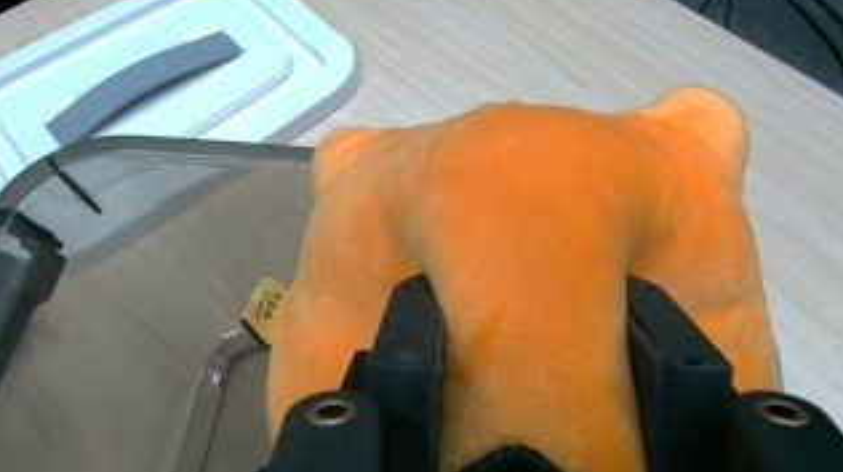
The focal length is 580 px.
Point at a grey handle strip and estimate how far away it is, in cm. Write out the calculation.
Position in the image: (193, 57)
Endpoints: (52, 130), (227, 38)
Size in the image = √((227 - 52)² + (130 - 38)²) = 198 px
Actual size ≈ 12.1 cm
Distance = focal length × actual size / size in the image = 580 × 12.1 / 198 = 35.4 cm
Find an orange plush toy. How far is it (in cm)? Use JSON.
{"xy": [524, 201], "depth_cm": 8.8}
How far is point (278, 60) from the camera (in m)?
0.384
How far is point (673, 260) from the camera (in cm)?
10.9
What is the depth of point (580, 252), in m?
0.085
